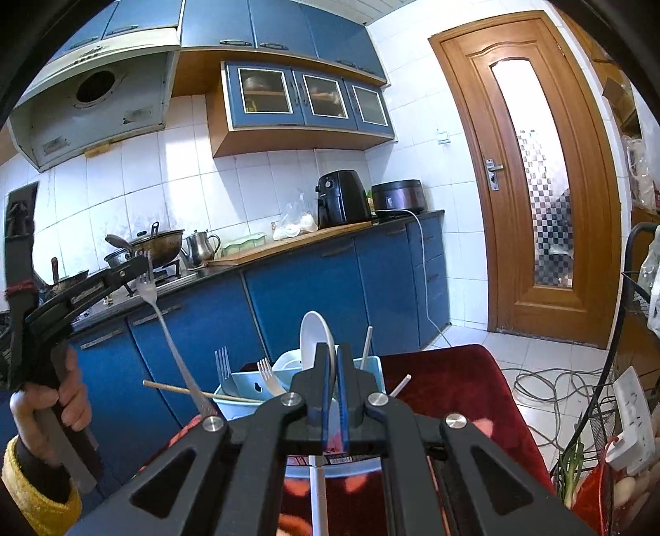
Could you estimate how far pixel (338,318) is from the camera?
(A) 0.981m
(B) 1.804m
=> (A) 0.981m
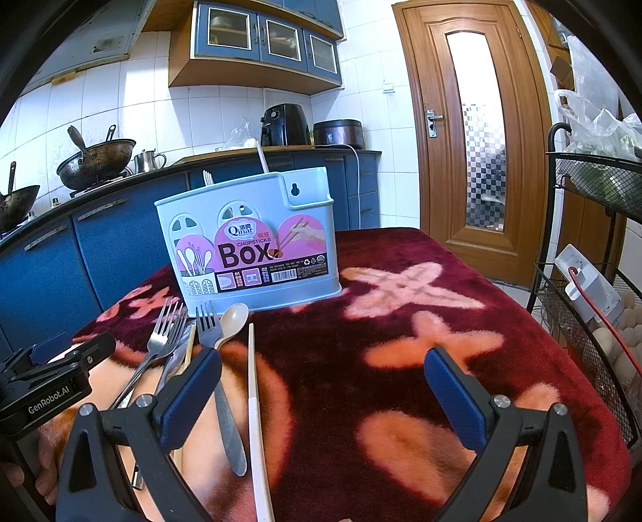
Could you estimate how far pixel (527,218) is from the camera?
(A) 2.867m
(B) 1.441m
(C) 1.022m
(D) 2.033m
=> (C) 1.022m
